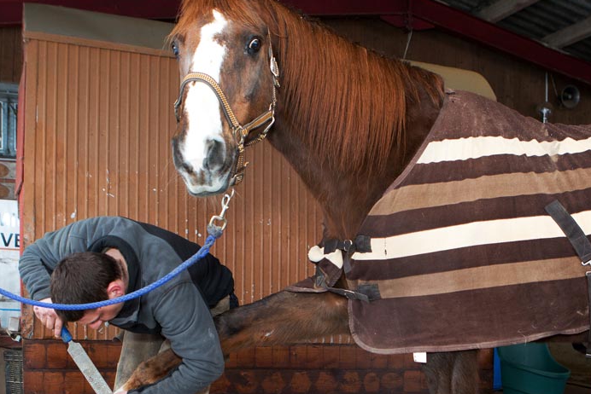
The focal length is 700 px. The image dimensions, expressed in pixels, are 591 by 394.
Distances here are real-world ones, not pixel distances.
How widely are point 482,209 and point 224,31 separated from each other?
812 millimetres

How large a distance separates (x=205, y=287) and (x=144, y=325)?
0.33 m

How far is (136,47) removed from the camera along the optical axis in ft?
13.6

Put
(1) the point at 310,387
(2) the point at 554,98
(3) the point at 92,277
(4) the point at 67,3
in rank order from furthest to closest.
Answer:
(2) the point at 554,98, (4) the point at 67,3, (1) the point at 310,387, (3) the point at 92,277

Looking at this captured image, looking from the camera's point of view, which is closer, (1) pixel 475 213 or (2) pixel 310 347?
(1) pixel 475 213

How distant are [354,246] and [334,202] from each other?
6.8 inches

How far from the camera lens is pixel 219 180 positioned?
1704 mm

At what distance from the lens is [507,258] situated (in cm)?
184

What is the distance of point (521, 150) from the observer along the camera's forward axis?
1.96 meters

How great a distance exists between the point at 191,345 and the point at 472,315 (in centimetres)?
75

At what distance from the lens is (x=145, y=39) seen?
4.28 m

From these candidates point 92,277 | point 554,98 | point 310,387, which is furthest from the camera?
point 554,98

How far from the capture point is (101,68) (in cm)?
405

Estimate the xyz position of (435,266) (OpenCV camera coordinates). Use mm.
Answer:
(356, 179, 1826)

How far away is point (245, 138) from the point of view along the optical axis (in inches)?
72.9

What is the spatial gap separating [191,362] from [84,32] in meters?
2.74

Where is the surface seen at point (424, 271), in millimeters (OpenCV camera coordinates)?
(329, 192, 1829)

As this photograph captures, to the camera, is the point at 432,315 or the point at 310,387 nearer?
the point at 432,315

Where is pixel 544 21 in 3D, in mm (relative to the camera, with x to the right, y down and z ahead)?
(2417, -1709, 7064)

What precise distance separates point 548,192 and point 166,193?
8.66ft

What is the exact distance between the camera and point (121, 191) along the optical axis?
4027 millimetres

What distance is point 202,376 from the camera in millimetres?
1902
